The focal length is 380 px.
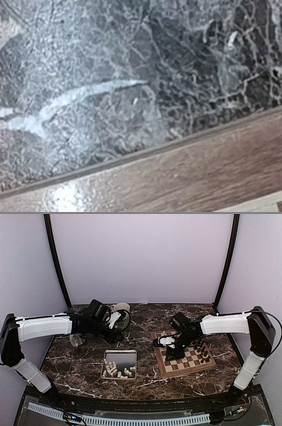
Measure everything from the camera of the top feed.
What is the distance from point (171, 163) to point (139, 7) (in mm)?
61

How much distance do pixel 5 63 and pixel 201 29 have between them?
81mm

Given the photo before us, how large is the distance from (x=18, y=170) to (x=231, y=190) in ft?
0.291

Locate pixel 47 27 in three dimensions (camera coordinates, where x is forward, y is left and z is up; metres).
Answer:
(0.146, 0.038, 0.031)

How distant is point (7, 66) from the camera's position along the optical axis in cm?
15.0

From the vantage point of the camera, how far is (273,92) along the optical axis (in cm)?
12.8

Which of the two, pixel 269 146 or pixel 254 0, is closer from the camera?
pixel 269 146

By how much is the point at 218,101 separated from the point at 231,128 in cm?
2.5

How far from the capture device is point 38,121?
0.147 metres

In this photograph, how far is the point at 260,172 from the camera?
10.6 centimetres

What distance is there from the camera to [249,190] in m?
0.106

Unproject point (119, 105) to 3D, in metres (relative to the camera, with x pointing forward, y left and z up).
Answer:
(0.140, 0.008, 0.000)

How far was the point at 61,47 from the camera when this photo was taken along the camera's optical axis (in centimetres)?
14.5

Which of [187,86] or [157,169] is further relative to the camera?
[187,86]

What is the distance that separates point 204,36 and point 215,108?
0.026 meters

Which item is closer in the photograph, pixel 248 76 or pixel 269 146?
pixel 269 146

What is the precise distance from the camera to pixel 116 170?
11.5 cm

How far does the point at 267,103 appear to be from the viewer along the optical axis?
0.422 ft

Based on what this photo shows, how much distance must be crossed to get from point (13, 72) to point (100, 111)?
0.135 ft

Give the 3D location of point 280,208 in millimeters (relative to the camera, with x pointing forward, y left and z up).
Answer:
(104, -41, -31)

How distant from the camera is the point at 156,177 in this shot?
11.2cm
